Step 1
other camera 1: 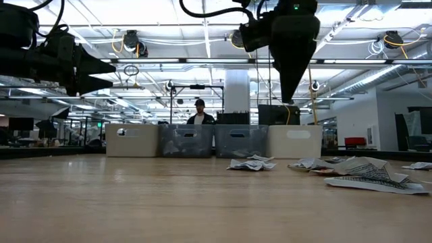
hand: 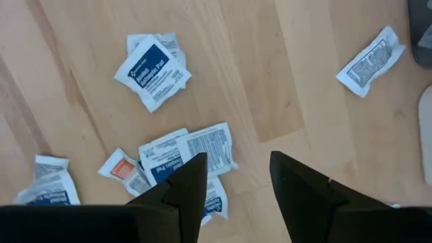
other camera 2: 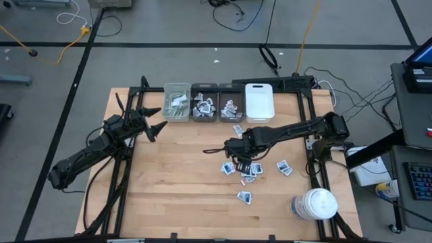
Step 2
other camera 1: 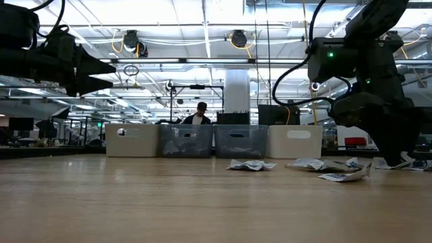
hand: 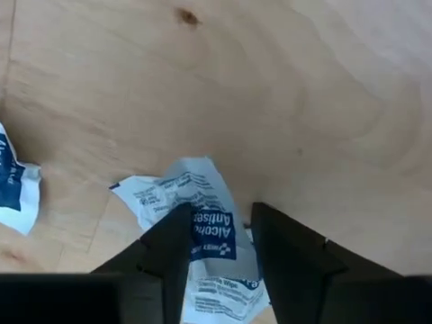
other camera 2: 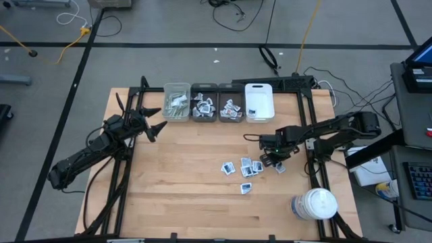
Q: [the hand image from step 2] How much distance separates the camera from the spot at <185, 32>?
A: The photo places the spot at <185, 32> at a depth of 3 in.
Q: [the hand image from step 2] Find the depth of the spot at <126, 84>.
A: The camera sees the spot at <126, 84> at a depth of 3 in.
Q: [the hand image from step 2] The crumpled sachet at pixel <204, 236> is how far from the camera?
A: From the lens, the crumpled sachet at pixel <204, 236> is about 4 in away.
